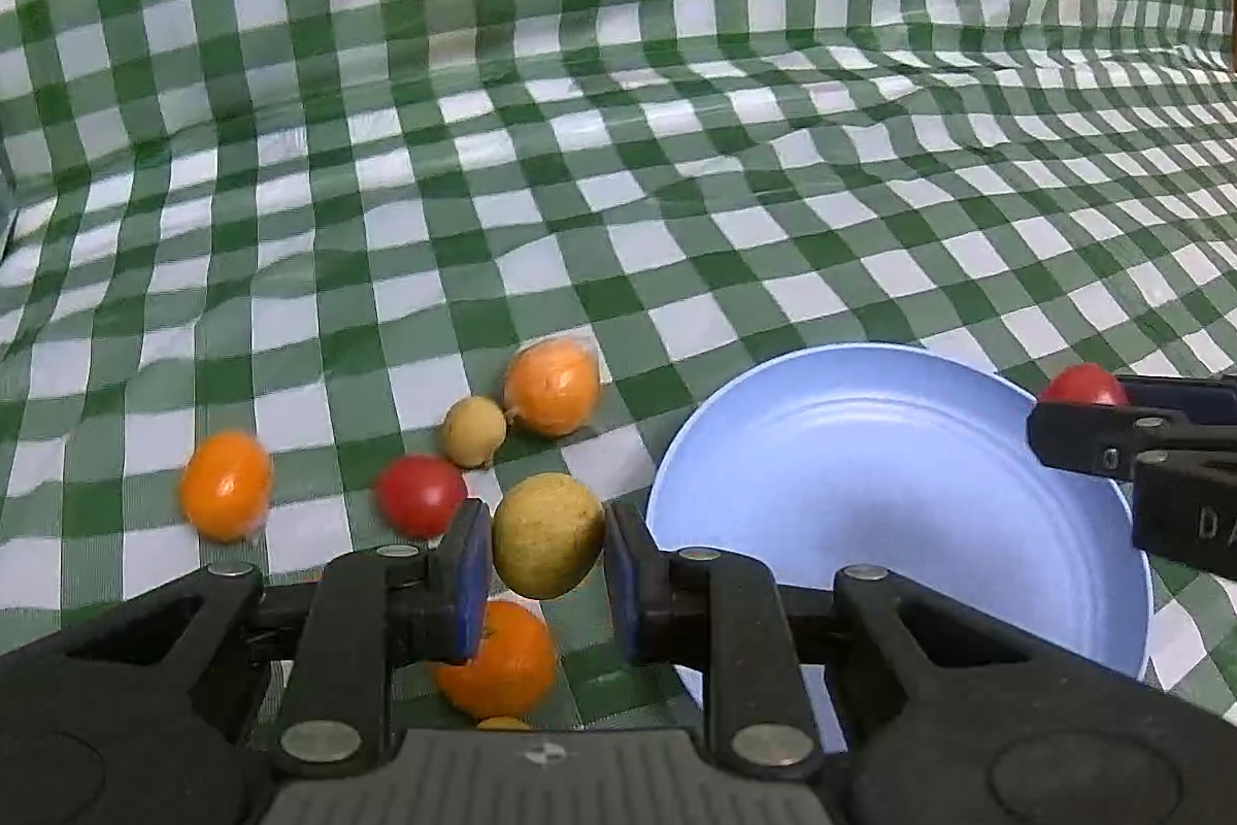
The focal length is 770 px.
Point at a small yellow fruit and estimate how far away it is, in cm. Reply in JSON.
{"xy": [472, 431], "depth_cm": 30.0}
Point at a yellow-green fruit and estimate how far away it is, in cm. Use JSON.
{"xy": [549, 534], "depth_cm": 14.2}
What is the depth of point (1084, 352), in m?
0.343
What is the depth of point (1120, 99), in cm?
55.4
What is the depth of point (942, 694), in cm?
6.2
